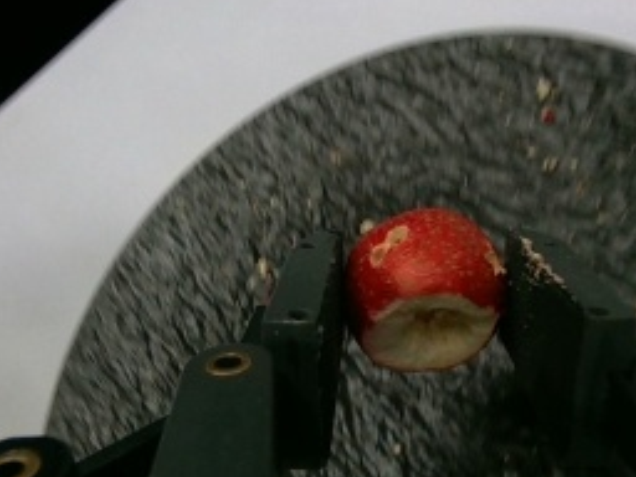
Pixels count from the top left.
Looking at the picture, what's the actual width of the fruit? I need it in mm. Digits only. Answer: 27
Tell me the distance from the viewpoint to the fruit. I need it in mm. Digits only. Answer: 89
